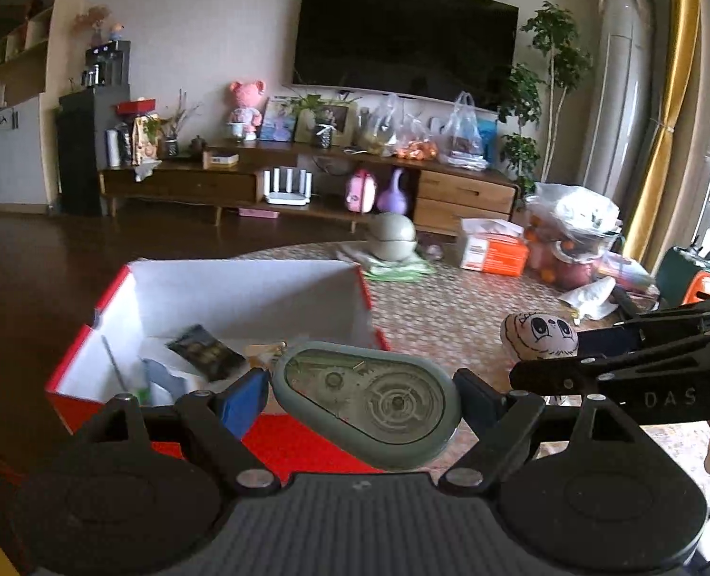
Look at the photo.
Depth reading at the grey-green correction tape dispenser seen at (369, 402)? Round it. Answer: About 5 in
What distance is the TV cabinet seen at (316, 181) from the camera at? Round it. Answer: About 79 in
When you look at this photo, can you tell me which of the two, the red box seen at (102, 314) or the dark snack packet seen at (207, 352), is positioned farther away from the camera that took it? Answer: The dark snack packet
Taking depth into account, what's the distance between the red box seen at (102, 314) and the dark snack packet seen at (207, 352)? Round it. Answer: About 5 in
